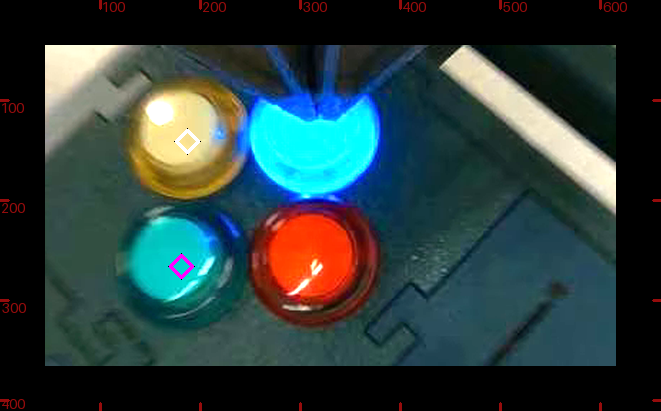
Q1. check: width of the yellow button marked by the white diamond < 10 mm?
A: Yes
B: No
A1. B

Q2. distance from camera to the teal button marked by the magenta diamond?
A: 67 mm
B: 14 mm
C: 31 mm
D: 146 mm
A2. D

